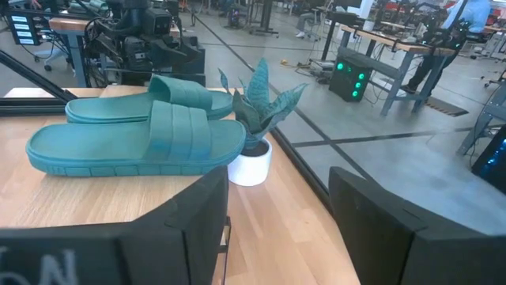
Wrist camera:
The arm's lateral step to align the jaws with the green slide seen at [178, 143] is ten centimetres left.
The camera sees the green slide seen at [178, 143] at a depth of thirty centimetres.
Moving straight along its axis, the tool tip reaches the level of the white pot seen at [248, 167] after thirty-seven centimetres.
